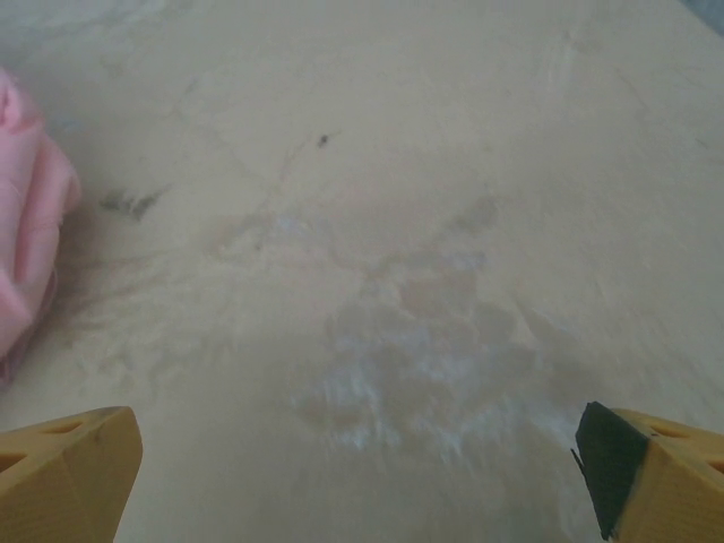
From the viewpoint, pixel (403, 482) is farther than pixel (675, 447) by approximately 6.1 cm.
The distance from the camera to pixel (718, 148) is 19.3 cm.
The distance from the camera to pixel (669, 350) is 14.6 cm.
